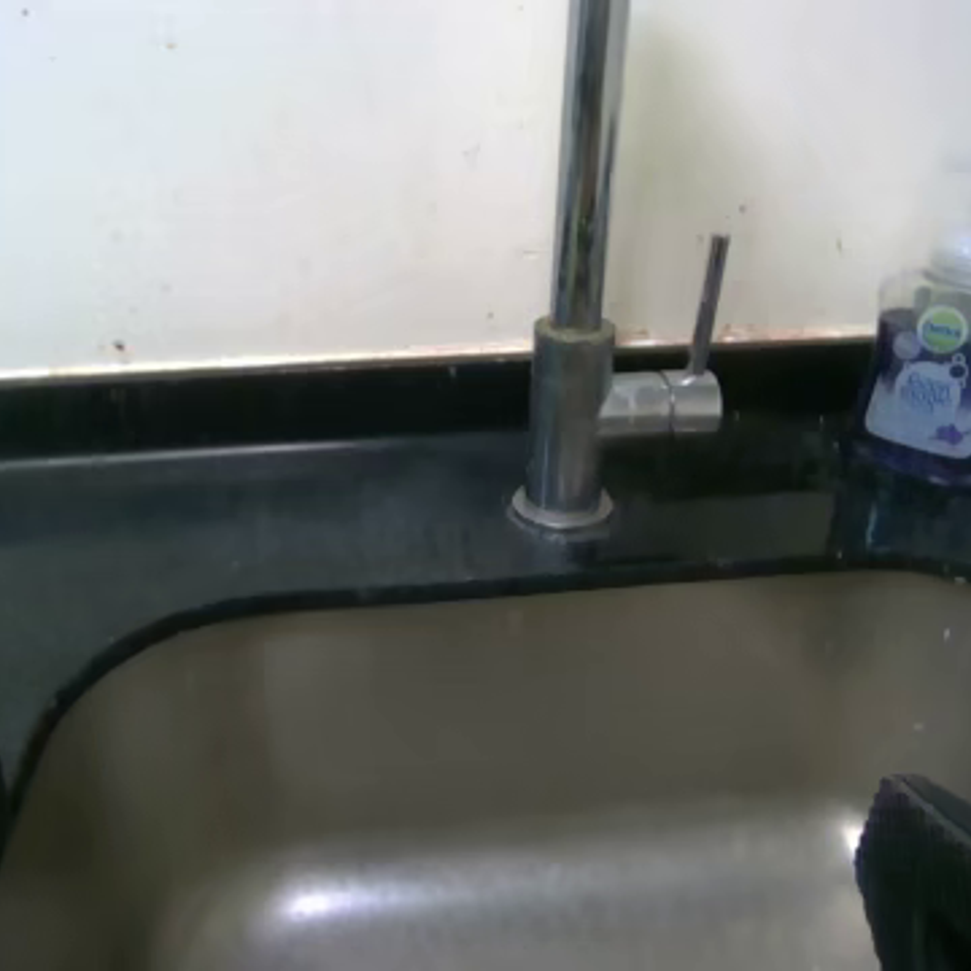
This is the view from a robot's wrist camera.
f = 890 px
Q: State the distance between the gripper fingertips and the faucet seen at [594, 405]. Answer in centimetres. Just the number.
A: 33.2
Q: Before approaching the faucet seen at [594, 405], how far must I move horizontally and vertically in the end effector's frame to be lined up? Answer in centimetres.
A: right by 6.9 / down by 8.3
